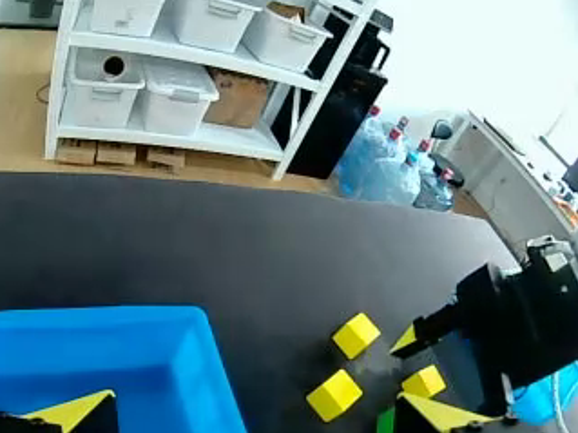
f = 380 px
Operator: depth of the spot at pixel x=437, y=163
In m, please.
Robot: ~2.21m.
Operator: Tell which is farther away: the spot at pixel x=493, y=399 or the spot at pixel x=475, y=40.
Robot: The spot at pixel x=475, y=40.
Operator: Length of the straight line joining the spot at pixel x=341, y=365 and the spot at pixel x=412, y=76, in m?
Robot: ~2.50m.
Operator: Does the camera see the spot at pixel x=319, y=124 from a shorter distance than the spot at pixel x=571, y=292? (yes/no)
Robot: No.
